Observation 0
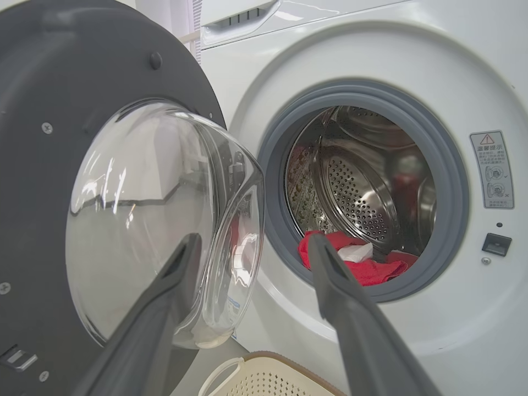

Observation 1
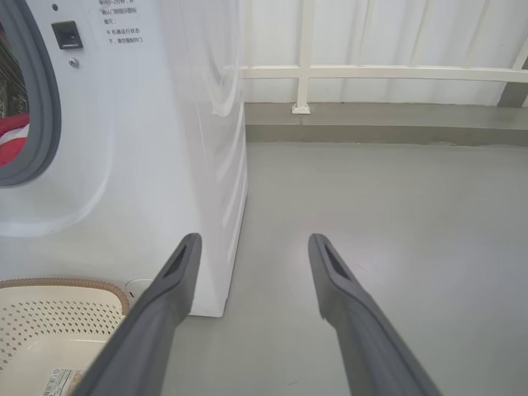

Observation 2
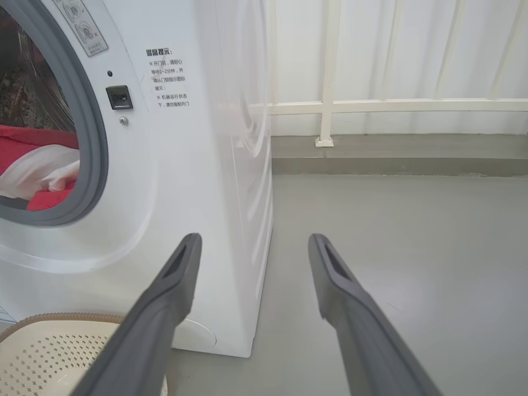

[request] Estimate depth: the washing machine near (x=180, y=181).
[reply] 28.2cm
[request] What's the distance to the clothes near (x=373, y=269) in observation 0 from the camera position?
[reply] 45.8cm
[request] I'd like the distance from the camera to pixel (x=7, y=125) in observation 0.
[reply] 14.9cm
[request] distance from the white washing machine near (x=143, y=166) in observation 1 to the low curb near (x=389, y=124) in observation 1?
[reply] 101.7cm
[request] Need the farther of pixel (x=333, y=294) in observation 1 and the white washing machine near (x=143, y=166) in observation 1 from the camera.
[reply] the white washing machine near (x=143, y=166) in observation 1
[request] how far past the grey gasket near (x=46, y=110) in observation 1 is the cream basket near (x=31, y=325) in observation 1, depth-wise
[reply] 16.7cm
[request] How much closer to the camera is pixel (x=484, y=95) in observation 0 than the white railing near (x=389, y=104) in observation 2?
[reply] 82.6cm
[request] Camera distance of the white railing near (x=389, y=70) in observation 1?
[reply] 108.8cm
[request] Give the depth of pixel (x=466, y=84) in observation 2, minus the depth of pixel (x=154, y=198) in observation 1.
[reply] 78.9cm
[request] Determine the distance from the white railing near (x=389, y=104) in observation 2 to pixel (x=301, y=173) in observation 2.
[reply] 42.4cm
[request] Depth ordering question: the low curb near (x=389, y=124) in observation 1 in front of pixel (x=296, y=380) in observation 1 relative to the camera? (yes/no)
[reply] no
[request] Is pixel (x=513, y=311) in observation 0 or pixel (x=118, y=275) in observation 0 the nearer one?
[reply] pixel (x=118, y=275) in observation 0
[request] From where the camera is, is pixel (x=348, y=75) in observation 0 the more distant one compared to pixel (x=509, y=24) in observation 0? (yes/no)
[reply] yes
